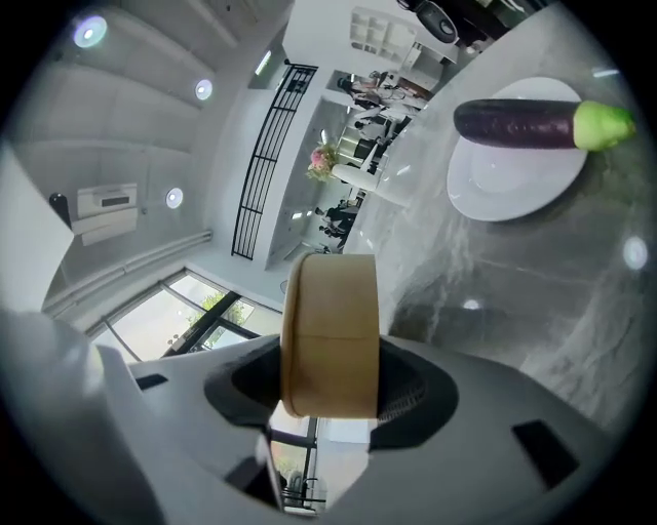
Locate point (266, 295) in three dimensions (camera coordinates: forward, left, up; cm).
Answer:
(350.6, 148.4, -86.3)

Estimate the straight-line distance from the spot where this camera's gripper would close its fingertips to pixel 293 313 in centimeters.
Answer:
2.6

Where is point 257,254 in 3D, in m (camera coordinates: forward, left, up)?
(4.240, 2.060, 0.144)

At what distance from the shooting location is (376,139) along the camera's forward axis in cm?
260.9

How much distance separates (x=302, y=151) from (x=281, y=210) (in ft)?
5.426

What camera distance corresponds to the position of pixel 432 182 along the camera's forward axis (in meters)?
0.191

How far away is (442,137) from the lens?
182 millimetres

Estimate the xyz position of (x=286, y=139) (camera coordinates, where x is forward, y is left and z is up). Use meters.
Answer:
(3.149, 1.010, 2.917)

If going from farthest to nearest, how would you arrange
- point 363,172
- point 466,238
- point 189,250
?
1. point 189,250
2. point 363,172
3. point 466,238

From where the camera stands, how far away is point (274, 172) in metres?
3.458

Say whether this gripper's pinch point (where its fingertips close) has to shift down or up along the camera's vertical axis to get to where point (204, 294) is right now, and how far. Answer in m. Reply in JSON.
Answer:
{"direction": "down", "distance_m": 0.782}

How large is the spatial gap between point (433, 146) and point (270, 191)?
410.2 centimetres

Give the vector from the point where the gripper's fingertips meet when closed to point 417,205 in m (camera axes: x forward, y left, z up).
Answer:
(0.115, -0.149, 0.140)

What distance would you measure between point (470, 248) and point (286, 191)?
420.7 cm

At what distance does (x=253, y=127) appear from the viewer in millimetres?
3151

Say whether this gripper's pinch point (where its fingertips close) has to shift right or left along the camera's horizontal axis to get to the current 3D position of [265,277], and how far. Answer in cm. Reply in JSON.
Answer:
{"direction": "left", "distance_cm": 175.6}

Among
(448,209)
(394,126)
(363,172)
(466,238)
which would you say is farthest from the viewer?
(394,126)

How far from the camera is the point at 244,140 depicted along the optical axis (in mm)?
3280

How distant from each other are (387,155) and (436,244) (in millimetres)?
658

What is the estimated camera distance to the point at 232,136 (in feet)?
10.537

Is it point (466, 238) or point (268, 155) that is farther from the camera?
point (268, 155)

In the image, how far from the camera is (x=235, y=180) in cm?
367.2

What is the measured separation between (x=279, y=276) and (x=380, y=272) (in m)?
4.465

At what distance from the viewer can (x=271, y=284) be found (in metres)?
3.940

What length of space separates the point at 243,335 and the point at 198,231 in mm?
3887

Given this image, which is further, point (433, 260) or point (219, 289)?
point (219, 289)

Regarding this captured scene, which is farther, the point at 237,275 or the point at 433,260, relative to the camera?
the point at 237,275
